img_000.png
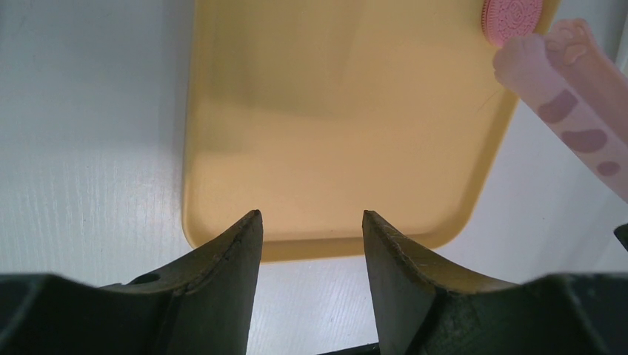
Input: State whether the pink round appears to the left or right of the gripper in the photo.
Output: Right.
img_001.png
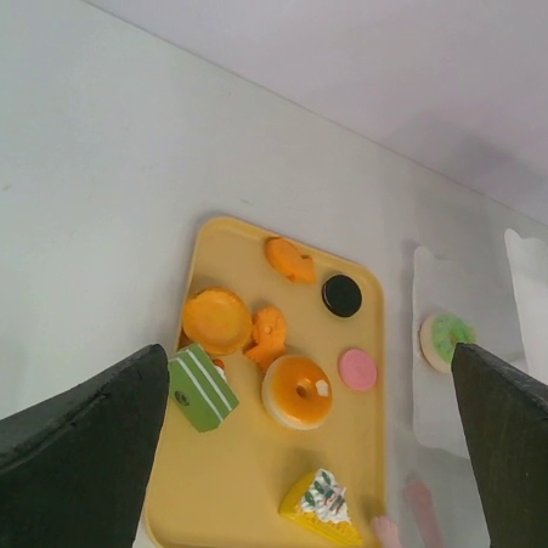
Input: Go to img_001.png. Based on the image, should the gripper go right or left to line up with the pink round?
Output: Right.
